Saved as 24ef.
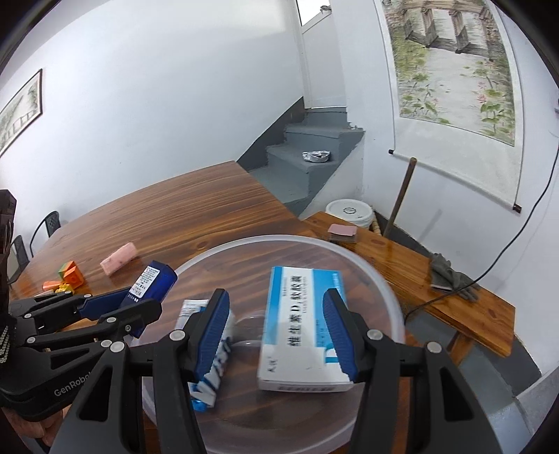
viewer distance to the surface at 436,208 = 83 centimeters
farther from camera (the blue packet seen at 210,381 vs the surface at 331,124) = the surface at 331,124
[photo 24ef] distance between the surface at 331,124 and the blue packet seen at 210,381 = 184 centimeters
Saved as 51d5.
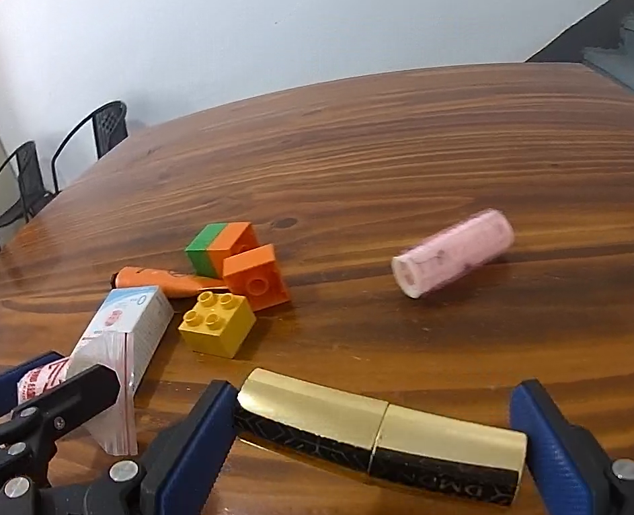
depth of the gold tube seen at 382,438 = 9 centimeters
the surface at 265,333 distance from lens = 23 centimeters
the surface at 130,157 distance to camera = 67 centimeters
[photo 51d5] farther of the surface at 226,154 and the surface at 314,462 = the surface at 226,154
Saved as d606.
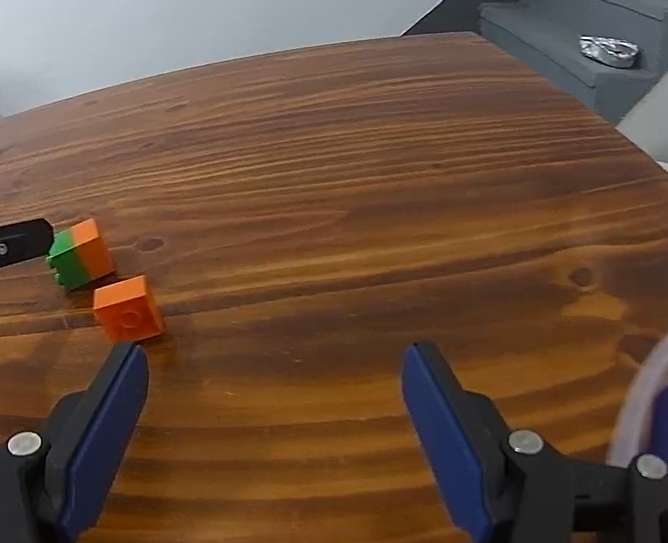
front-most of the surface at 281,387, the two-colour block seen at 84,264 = the surface at 281,387
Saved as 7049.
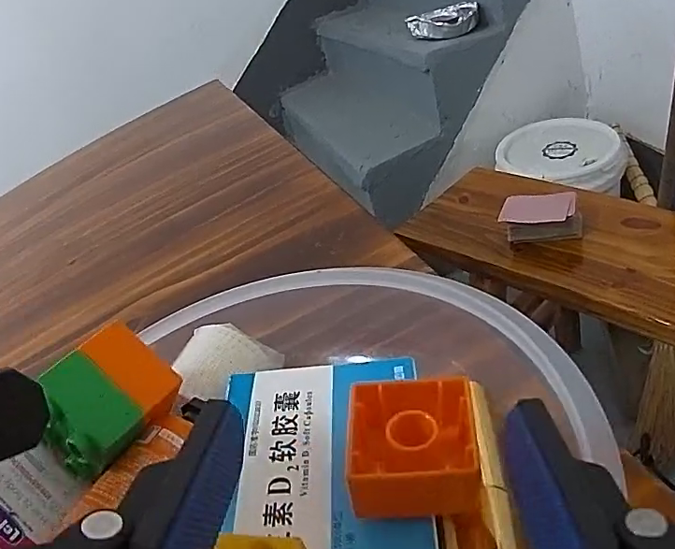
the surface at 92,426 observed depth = 16 centimeters
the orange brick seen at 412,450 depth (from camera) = 13 centimeters
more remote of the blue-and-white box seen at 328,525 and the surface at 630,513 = the blue-and-white box seen at 328,525
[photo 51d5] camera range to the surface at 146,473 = 7 centimeters
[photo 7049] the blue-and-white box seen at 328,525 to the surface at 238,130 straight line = 49 centimeters
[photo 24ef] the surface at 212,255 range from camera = 24 centimeters
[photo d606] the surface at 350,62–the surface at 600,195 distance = 42 centimeters
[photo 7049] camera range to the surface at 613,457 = 13 centimeters
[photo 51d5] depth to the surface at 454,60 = 166 centimeters
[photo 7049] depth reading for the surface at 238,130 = 57 centimeters
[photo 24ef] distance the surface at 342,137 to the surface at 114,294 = 137 centimeters
